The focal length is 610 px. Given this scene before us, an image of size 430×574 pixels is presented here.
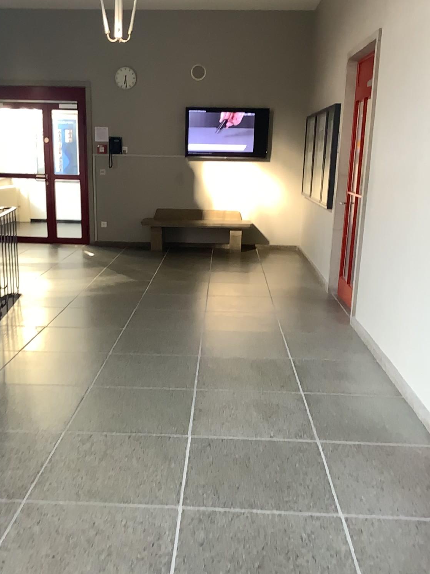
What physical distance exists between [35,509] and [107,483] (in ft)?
1.17

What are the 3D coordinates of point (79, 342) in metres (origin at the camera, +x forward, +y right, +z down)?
(4.77, -1.07, 0.44)

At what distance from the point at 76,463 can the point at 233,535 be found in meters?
0.93

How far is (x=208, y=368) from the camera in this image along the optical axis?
14.2ft

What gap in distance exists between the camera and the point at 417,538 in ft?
8.09

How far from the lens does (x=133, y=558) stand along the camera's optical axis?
228 cm

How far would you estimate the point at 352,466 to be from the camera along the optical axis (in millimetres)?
3014

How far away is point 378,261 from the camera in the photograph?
15.7ft

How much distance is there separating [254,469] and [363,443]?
2.20 ft

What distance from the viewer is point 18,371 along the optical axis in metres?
4.14

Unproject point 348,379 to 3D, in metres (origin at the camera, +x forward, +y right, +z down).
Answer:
(4.18, 0.91, 0.63)

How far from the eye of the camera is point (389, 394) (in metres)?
3.96

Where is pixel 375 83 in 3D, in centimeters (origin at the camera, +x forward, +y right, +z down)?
(497, 127, -161)

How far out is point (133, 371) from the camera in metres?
4.22

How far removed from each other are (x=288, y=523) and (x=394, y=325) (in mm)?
2070

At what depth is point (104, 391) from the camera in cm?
385
